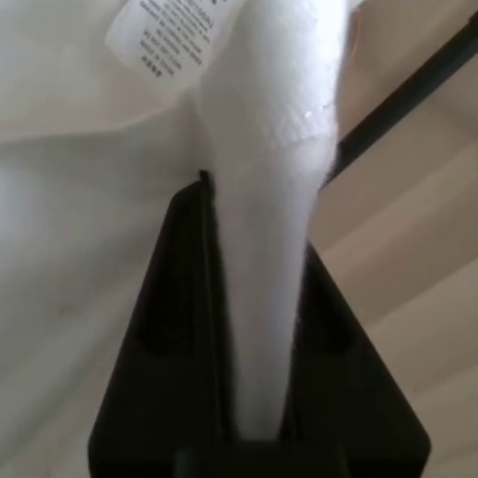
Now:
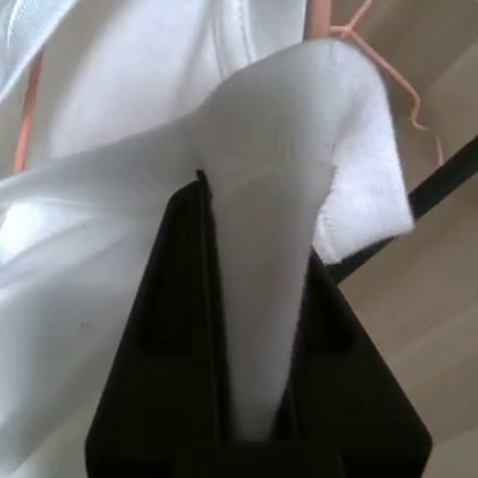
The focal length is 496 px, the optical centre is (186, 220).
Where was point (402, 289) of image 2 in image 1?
[336, 188]
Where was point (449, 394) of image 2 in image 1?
[378, 279]
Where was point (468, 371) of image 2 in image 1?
[395, 257]
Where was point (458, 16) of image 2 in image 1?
out of view
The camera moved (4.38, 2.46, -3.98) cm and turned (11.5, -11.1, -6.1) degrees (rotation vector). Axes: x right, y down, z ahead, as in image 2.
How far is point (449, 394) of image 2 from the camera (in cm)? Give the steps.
In image 1: (378, 279)
Lens distortion: too large to triangulate
Depth: about 72.7 cm
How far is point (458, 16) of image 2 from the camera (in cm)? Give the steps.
In image 1: out of view, so can't triangulate
Depth: about 56.4 cm
